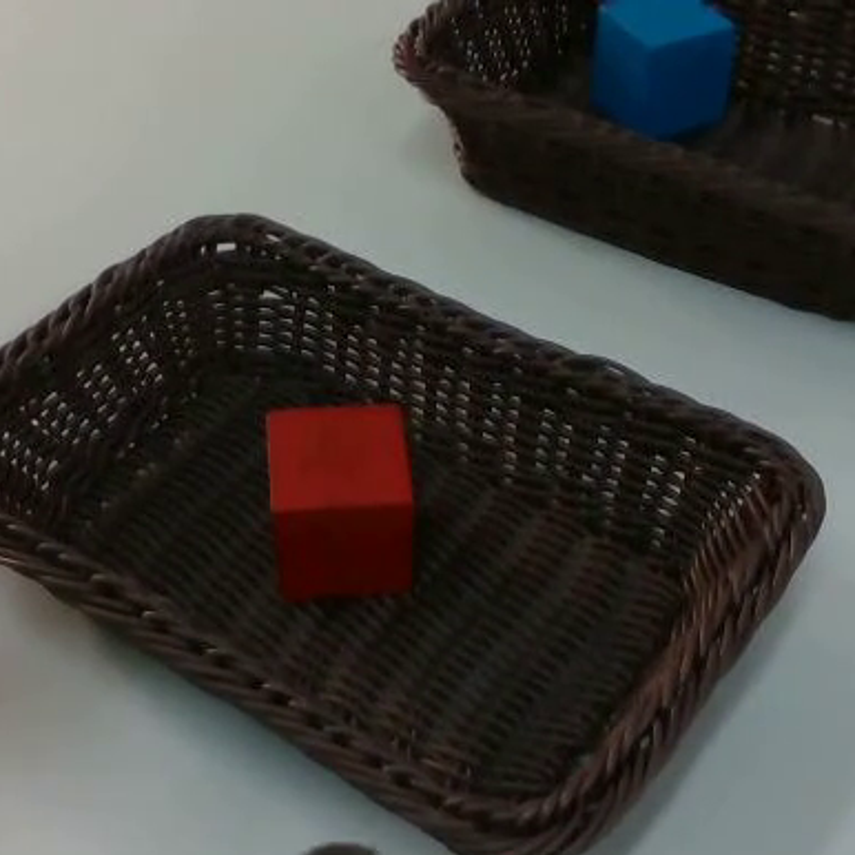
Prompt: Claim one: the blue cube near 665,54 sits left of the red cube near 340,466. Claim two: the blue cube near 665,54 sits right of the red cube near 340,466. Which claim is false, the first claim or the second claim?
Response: The first claim.

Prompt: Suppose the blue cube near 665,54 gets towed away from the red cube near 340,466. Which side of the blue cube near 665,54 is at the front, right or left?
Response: Right.

